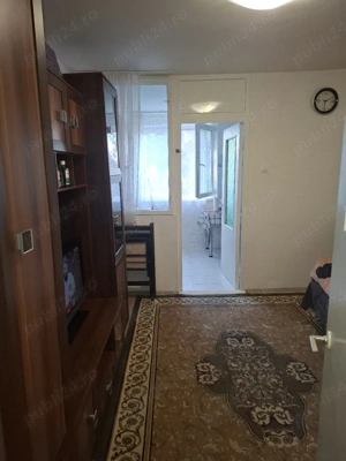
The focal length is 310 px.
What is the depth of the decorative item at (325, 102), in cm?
334.0
